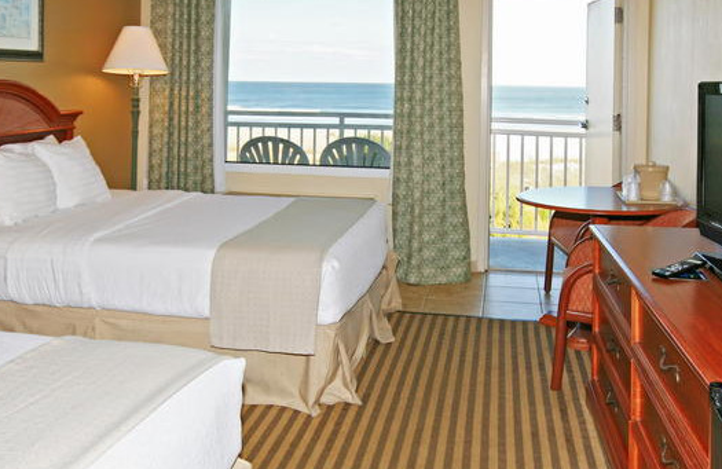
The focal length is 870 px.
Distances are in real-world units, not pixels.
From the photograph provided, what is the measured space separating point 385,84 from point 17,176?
129 inches

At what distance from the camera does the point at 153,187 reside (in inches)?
263

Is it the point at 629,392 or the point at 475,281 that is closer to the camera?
the point at 629,392

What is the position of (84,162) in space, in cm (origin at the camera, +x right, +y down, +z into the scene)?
(-160, -41, 504)

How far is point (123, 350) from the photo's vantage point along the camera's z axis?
7.10 feet

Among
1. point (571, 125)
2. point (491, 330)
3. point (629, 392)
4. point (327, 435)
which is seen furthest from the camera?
point (571, 125)

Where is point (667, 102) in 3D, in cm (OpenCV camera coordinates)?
(190, -82, 543)

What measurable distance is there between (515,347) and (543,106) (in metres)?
12.2

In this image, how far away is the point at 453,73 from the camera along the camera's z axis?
627cm

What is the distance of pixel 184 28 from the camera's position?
6.54 m

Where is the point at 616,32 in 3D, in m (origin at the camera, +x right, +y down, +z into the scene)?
(1.82, -1.43, 6.24)

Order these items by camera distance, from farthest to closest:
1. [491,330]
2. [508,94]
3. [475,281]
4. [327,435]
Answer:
[508,94], [475,281], [491,330], [327,435]

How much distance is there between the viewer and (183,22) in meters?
6.54

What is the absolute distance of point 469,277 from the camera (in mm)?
6386

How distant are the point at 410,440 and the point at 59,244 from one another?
5.84 ft

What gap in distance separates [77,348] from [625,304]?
171 cm

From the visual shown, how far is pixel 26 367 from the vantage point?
2.03 meters

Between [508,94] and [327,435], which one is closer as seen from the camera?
[327,435]

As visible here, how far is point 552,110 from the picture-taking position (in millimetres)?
16219

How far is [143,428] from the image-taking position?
170 centimetres

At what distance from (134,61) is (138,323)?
2546mm

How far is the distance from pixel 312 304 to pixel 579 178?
5.12 m

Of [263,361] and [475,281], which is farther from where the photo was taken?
[475,281]
